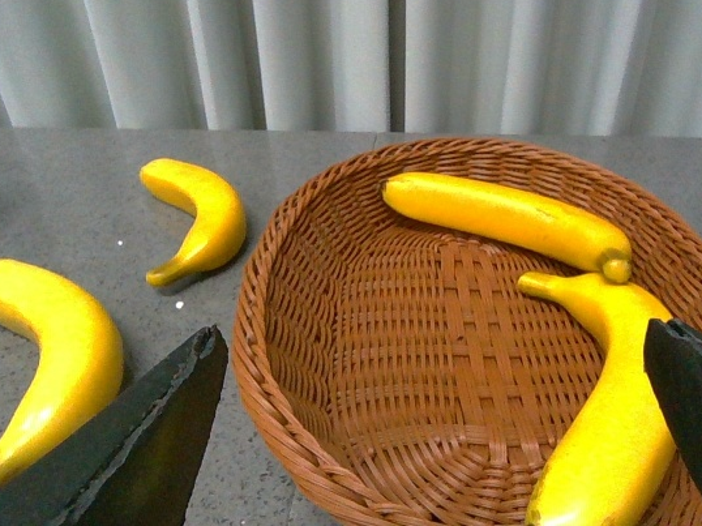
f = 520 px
vertical aim offset for the banana basket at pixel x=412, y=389, gripper frame = Down: 15 cm.
the banana basket offset from fingertips along pointing direction = 12 cm.
the small banana at pixel x=189, y=187 left/right of gripper = Left.
fingertips to the small banana at pixel x=189, y=187 along approach axis = 31 cm.
